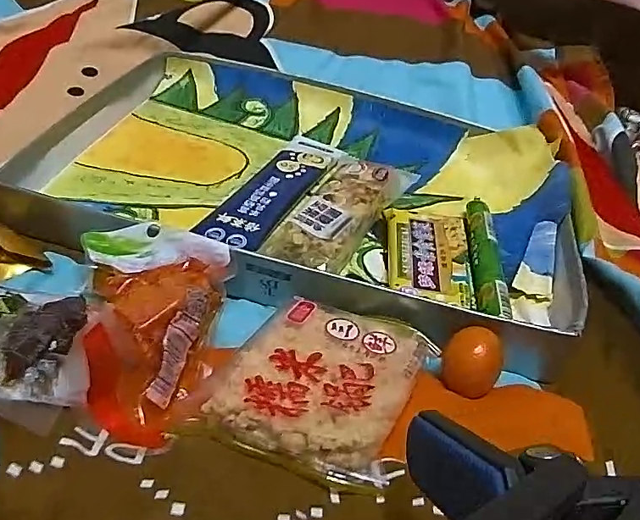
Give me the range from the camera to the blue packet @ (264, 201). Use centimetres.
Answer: ~41.5 centimetres
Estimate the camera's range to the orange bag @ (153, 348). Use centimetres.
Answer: ~25.2 centimetres
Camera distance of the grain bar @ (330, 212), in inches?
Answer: ~14.7 inches
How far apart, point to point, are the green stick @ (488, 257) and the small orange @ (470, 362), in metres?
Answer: ~0.113 metres
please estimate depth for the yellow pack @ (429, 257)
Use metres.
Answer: ~0.389 metres
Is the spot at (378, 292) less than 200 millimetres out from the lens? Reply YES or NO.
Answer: NO
